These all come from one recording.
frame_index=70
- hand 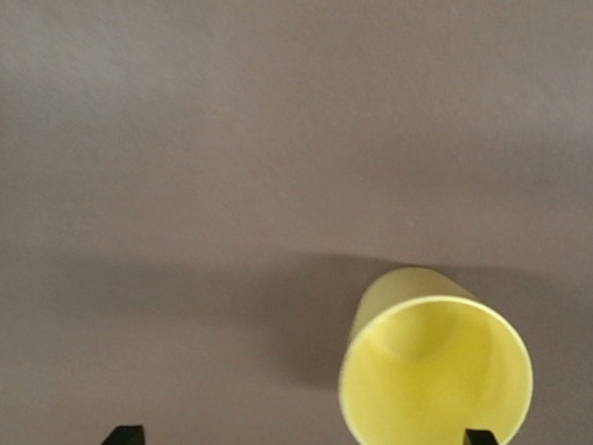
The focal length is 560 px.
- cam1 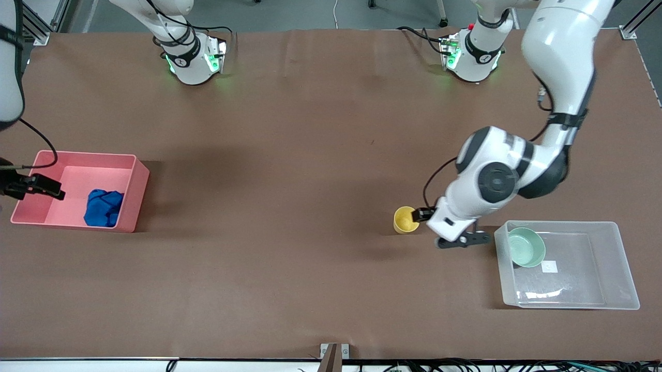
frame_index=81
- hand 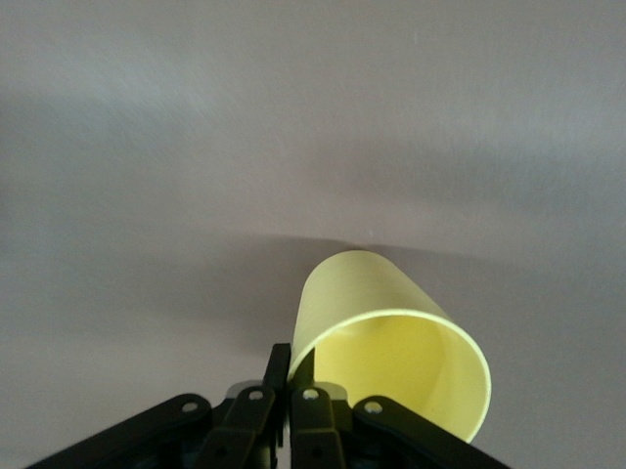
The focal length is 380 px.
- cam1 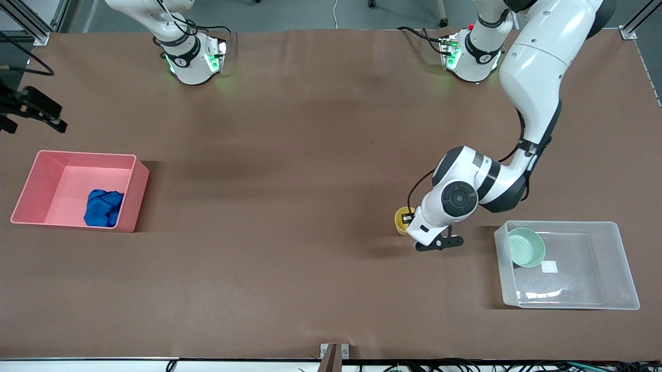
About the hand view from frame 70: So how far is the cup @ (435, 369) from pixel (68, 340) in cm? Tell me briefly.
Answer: Just about 19.7 cm.
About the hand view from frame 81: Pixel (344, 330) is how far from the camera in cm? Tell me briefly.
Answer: Its depth is about 23.4 cm.
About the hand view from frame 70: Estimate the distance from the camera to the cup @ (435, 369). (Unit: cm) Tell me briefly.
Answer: It's roughly 27.7 cm from the lens.
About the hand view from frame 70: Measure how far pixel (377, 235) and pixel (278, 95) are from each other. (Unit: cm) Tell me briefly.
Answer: Roughly 8.4 cm in a straight line.
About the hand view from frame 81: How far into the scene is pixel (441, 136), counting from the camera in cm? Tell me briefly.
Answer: 20.0 cm.
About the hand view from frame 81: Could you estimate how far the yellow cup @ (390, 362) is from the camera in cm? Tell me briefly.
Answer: Estimated at 21.1 cm.
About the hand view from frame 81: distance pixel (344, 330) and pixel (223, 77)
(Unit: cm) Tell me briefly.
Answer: The distance is about 16.0 cm.
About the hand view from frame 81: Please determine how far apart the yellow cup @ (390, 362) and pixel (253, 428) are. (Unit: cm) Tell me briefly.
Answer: Somewhere around 13.1 cm.
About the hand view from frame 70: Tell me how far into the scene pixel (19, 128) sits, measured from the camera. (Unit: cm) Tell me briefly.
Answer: Its depth is about 28.8 cm.
